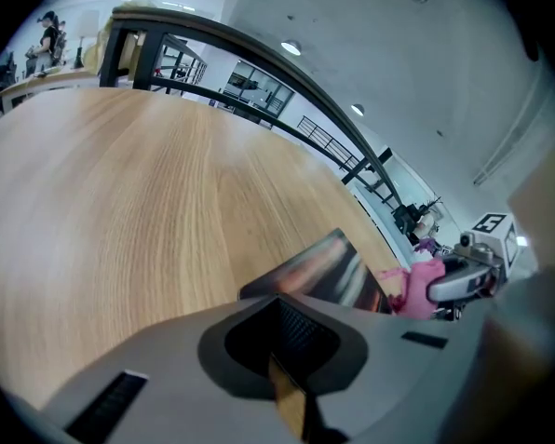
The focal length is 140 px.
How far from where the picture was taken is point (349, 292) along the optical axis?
0.16 metres

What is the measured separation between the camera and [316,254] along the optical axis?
0.571 feet

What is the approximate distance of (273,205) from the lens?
0.620ft

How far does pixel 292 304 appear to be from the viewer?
8.7 centimetres

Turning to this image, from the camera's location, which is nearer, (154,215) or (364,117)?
(154,215)

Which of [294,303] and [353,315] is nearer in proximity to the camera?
[353,315]

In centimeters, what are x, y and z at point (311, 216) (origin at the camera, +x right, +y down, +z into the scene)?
(5.7, -0.9, 23.0)

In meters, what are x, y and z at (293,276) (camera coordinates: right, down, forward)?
(0.016, 0.055, 0.133)

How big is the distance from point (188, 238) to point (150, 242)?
29 millimetres

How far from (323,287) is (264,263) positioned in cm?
7.5

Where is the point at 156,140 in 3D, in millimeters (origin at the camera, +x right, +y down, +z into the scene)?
(-164, -113, 138)

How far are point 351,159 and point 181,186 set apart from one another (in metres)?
6.52

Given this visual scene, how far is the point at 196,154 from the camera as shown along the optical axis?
16.6 centimetres

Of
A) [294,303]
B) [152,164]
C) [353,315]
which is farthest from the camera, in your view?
[152,164]

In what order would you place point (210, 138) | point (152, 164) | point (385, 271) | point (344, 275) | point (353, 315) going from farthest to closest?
1. point (385, 271)
2. point (210, 138)
3. point (344, 275)
4. point (152, 164)
5. point (353, 315)

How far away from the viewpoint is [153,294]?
6.3 centimetres

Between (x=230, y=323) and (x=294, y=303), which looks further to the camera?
(x=294, y=303)

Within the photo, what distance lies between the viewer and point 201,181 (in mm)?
142

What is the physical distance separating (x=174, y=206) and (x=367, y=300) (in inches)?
10.58

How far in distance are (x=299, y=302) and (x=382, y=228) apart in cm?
101.2

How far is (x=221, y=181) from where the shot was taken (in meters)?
0.16

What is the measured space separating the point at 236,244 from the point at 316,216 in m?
0.16

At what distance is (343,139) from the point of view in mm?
5169
